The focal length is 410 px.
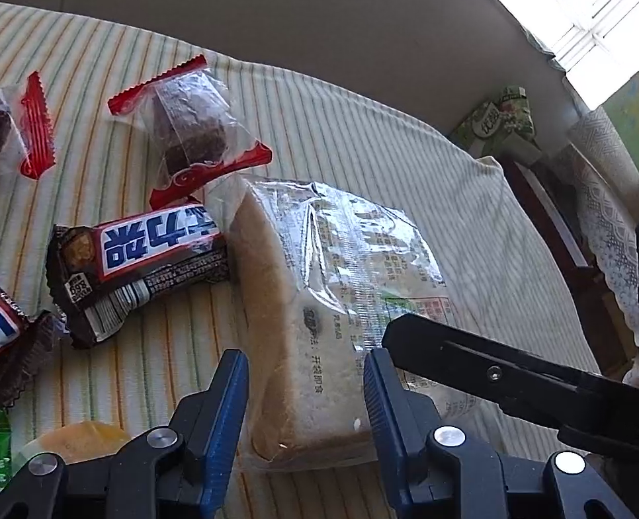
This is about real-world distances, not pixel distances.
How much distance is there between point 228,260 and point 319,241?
0.037 m

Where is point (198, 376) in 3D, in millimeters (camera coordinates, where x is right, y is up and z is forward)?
(-42, -41, 134)

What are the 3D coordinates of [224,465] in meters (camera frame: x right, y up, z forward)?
(-0.020, -0.045, 0.079)

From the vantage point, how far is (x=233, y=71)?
253 millimetres

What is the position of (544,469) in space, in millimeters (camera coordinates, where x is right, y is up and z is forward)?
(47, -43, 67)

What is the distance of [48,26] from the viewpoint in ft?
0.578

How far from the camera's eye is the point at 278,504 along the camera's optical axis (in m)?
0.120

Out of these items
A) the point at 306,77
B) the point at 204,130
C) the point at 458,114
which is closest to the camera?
the point at 204,130

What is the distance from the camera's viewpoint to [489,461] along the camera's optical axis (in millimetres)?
68

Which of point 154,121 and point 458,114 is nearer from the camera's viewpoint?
point 154,121

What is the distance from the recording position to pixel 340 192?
0.177 meters

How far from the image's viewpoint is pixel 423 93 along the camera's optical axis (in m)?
0.796

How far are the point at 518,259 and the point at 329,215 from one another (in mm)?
259

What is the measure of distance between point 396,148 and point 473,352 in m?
0.239

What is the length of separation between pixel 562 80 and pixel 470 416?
1001 mm

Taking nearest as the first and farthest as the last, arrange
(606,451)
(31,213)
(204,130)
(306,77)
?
(606,451), (31,213), (204,130), (306,77)

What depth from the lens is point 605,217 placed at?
1.003m

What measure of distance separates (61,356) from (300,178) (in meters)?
0.160

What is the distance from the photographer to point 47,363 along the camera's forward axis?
10.4cm

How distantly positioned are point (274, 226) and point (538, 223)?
82.8 centimetres

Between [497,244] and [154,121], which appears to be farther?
[497,244]

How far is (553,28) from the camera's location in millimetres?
1539
